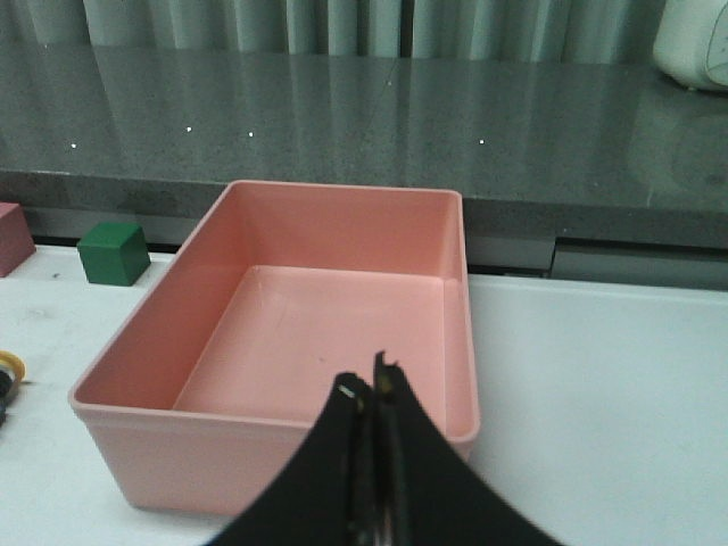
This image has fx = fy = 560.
- the spot at pixel column 489, row 117 range from camera: 31.1 inches.
- viewer distance to the spot at pixel column 199, row 127: 29.4 inches.
- viewer distance to the spot at pixel column 107, row 270: 23.2 inches.
